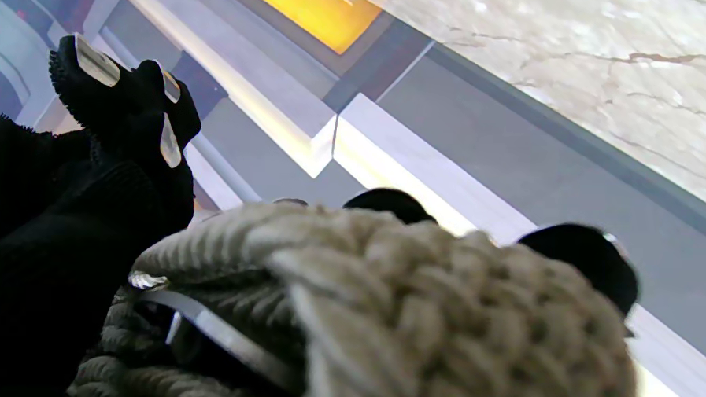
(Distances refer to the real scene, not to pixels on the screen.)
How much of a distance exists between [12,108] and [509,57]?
82.1 cm

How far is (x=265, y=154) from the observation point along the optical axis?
1.600ft

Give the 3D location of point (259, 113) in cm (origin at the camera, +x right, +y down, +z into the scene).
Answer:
(-11.2, -10.0, 50.7)

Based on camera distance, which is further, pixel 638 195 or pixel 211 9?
pixel 211 9

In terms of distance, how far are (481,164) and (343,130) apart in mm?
142

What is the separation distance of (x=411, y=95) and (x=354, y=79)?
0.067 m

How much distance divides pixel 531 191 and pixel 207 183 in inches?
13.56

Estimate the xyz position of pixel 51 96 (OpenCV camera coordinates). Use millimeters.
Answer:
(-514, -176, 683)

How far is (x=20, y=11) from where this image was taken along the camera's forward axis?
753mm

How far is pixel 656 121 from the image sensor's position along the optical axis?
0.293 m

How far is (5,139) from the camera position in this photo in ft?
0.424

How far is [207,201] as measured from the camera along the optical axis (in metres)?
0.497

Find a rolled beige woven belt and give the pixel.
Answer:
[398, 342]

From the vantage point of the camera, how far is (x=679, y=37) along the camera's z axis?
0.689 feet

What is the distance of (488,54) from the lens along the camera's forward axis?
1.297ft

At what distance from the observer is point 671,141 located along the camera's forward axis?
11.93 inches

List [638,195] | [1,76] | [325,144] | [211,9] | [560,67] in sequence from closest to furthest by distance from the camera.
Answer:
[560,67], [638,195], [325,144], [211,9], [1,76]

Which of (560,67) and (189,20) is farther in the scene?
(189,20)
